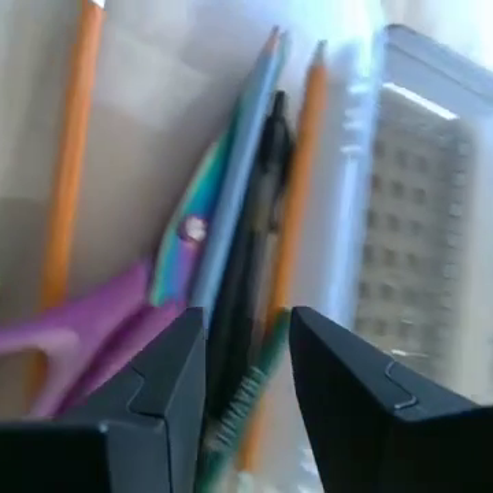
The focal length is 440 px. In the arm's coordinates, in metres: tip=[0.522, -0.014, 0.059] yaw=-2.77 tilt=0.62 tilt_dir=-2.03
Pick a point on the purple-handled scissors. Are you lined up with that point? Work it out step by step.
Purple-handled scissors: pixel (92, 333)
Going straight down, the gripper lands at: (156, 305)
Offset right in the picture: about -0.029 m
Offset up in the picture: about -0.005 m
Picture right, in the arm's axes = (cos(yaw), sin(yaw)) = (cos(-2.77), sin(-2.77)) = (-0.932, -0.363)
Picture up, in the arm's axes = (-sin(yaw), cos(yaw)) = (0.363, -0.932)
Move = offset right * picture right + offset up * picture up = -0.029 * (-0.932, -0.363) + (-0.005) * (0.363, -0.932) = (0.025, 0.015) m
Target = tip + move = (0.522, -0.014) + (0.025, 0.015) = (0.547, 0.001) m
Distance to move = sqrt(0.025^2 + 0.015^2) = 0.029 m
Lined up (within 0.02 m)? 0.029 >= 0.02, so no
